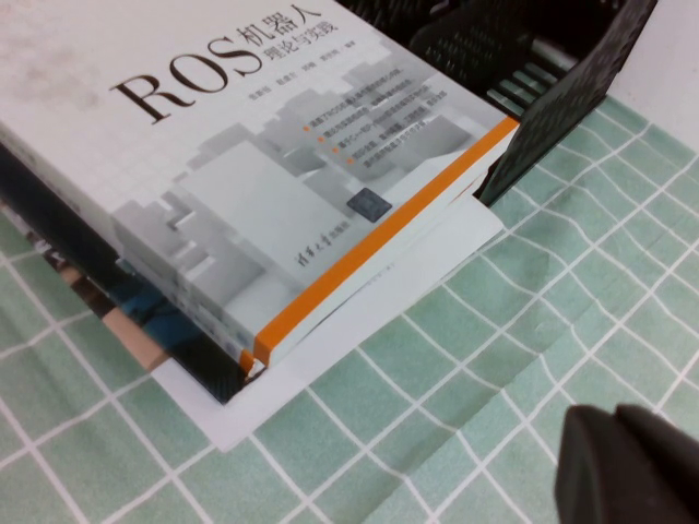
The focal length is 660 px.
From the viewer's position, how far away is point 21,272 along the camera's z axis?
0.341m

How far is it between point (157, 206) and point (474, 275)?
0.226m

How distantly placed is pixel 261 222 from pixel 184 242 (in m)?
0.031

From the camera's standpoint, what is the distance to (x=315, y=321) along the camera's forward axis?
0.253 meters

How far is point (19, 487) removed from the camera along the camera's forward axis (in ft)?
0.923

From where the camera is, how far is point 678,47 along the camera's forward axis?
0.526 meters

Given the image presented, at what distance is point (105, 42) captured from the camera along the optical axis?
30.5 centimetres

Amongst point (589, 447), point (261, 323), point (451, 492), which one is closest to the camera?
point (589, 447)

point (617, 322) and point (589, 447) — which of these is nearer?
point (589, 447)

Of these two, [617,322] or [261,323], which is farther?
[617,322]

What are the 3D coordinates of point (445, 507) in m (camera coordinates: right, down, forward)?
(0.050, 0.114, 0.317)

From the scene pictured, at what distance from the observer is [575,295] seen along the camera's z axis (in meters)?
0.426

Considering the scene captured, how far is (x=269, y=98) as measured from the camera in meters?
0.306

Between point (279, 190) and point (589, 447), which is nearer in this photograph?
point (589, 447)

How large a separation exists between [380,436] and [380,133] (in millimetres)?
150

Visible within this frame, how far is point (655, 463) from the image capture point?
0.090 metres

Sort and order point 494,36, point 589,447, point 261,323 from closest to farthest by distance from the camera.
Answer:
point 589,447 < point 261,323 < point 494,36

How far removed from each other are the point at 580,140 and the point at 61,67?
1.314 feet

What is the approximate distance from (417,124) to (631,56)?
0.331 metres

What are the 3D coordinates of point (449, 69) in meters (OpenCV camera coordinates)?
(0.079, -0.146, 0.482)

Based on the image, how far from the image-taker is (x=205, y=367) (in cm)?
27.0

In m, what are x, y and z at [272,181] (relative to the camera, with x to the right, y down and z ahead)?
(-0.029, -0.037, 0.274)

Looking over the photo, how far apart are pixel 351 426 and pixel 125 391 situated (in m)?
0.111
